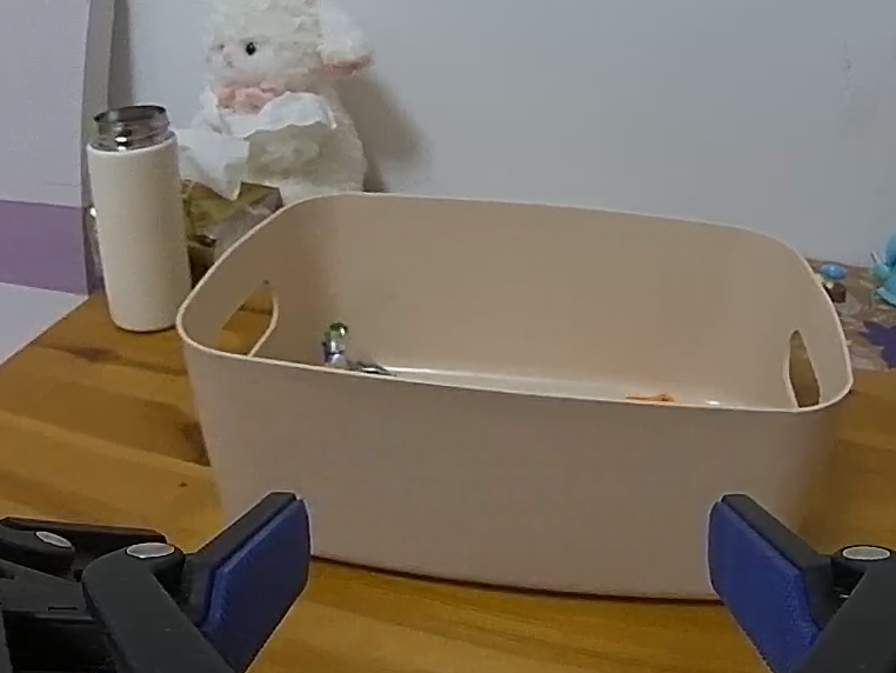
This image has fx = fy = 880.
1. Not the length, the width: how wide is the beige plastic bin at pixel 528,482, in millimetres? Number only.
271
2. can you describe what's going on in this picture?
an open beige bin with a few small items in it sits in front of a robot gripper with blue pads. a pale bottle without a lid and a fluffy white stuffed animal are behind it to the left. there's a plain pale wall at the back.
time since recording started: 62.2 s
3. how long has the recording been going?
62.2 seconds
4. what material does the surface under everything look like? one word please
wood
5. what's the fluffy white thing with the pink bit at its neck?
it's a plush lamb.
